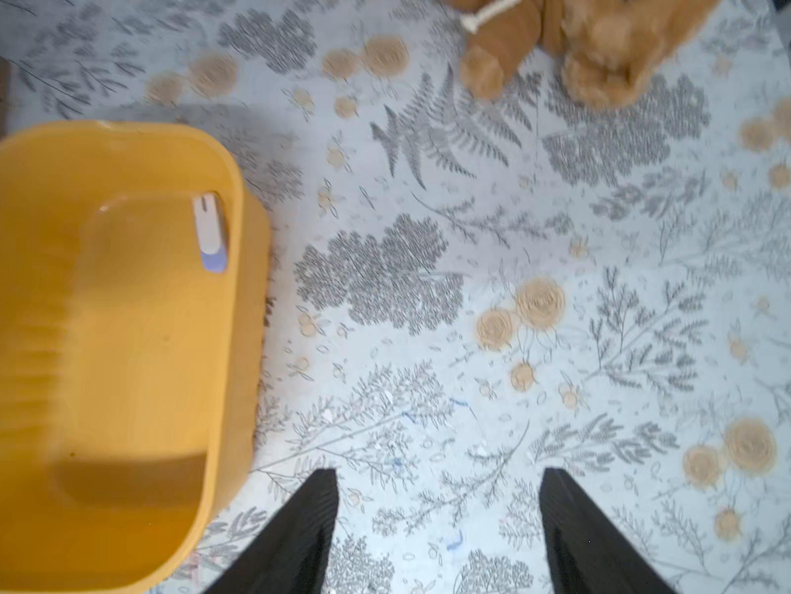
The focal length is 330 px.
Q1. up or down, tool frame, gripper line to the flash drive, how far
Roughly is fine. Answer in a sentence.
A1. To line the gripper up with the flash drive in its own frame, it must move 3 centimetres up.

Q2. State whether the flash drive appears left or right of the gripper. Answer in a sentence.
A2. To grasp the flash drive, the jaws have to slide left.

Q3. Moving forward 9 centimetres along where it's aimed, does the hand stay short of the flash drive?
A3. Yes.

